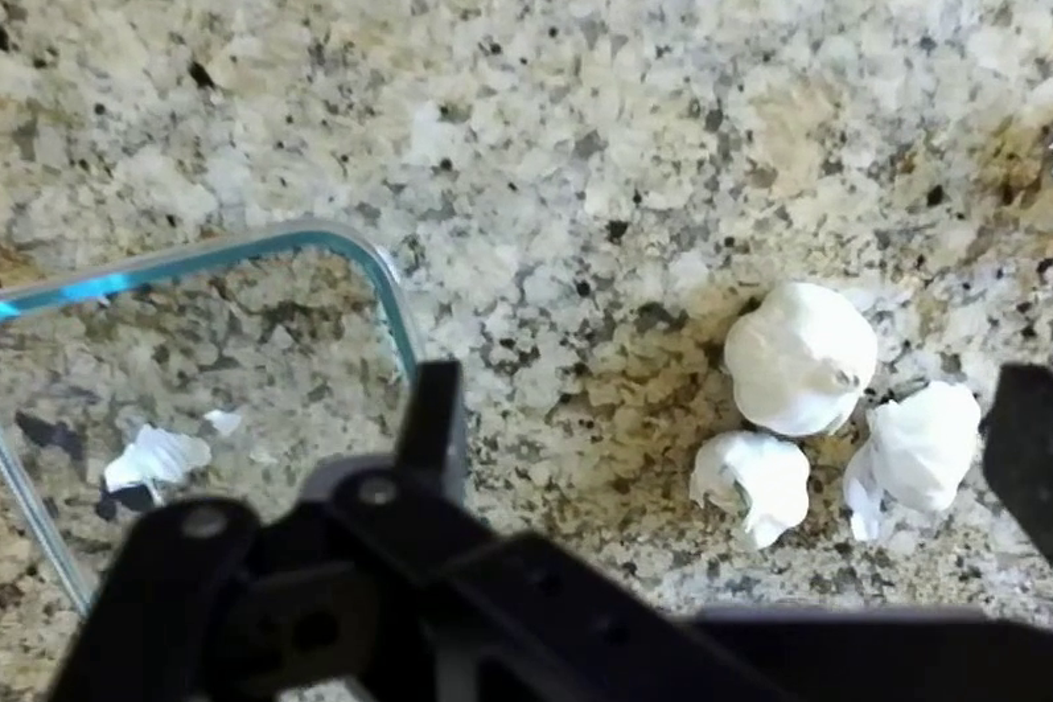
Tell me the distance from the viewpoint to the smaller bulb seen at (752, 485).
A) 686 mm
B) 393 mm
B
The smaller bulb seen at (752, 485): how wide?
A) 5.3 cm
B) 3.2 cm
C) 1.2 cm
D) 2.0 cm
A
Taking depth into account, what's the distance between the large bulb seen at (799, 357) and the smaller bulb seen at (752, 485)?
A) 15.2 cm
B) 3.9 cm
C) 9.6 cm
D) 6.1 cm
D
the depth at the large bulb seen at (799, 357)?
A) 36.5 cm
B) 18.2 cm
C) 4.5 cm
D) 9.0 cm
A
